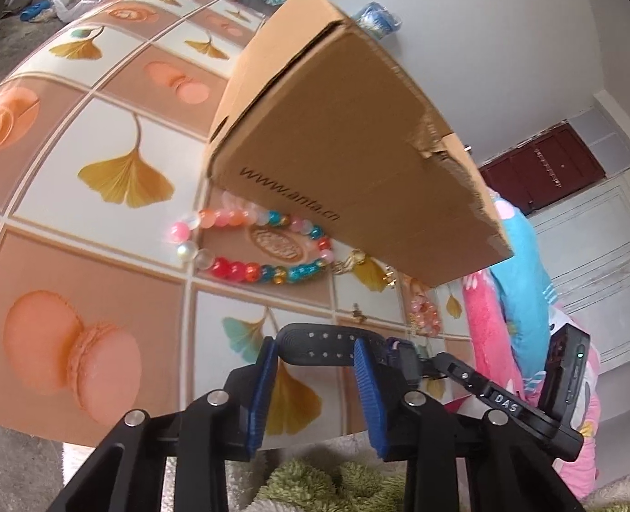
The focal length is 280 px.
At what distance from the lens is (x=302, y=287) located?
173mm

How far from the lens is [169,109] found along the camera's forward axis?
0.152 m

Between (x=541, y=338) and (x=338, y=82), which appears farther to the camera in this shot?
(x=541, y=338)

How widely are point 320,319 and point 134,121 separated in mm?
170

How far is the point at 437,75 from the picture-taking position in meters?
1.744

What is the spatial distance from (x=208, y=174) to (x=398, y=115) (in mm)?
105

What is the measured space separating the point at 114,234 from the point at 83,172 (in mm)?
40

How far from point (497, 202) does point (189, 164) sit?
713mm

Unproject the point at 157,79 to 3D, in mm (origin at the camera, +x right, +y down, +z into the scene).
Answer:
(-114, -133, 153)

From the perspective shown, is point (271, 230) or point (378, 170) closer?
point (378, 170)

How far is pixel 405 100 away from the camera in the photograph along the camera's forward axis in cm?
10.9

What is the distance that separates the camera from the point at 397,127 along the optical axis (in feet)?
0.404

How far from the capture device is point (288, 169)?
0.487 feet

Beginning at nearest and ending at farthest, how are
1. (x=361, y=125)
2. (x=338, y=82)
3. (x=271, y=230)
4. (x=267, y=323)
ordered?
(x=338, y=82)
(x=361, y=125)
(x=267, y=323)
(x=271, y=230)

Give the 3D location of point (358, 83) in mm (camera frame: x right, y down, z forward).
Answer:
(18, -74, 103)

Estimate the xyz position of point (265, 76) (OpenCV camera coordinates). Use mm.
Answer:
(-23, -88, 115)

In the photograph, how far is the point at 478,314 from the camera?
1.434 feet

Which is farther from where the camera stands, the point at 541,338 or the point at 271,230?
the point at 541,338

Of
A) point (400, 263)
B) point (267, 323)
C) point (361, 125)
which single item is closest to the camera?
point (361, 125)

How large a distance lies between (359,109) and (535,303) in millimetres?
675

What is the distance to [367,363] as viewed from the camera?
0.098 metres

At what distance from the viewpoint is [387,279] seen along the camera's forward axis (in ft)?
0.830

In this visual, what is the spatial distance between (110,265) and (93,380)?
0.158ft
